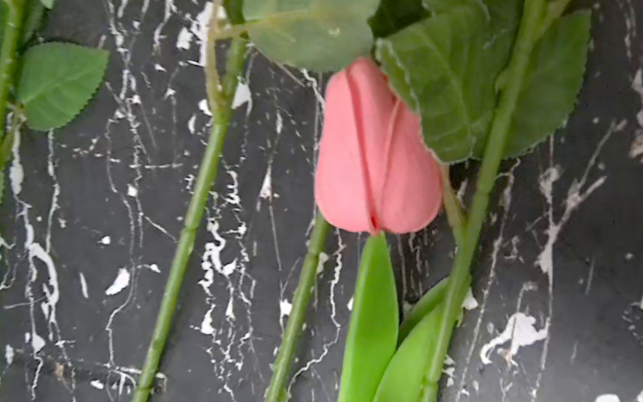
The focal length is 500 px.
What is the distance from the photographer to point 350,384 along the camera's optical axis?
0.497 feet

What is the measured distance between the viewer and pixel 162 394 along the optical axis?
22.0cm

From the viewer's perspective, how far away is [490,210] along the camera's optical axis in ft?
0.484

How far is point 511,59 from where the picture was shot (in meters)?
0.127

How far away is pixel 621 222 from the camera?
0.127 m

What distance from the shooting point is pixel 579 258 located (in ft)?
0.437

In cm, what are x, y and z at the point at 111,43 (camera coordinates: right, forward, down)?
(-8.4, 23.3, -6.1)

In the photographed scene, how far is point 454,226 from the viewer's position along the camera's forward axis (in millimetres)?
137

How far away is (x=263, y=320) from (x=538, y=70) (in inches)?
4.95

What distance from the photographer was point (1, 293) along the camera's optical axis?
0.893 ft

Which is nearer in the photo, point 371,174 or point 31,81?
point 371,174

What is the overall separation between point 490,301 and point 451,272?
0.017 m

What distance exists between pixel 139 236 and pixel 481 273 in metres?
0.143

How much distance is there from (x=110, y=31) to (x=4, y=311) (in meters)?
0.133

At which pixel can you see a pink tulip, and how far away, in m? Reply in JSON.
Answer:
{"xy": [377, 156], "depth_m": 0.129}

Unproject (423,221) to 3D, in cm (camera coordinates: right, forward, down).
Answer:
(2.9, 13.5, 0.5)

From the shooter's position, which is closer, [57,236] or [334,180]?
[334,180]

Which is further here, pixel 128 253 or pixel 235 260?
pixel 128 253
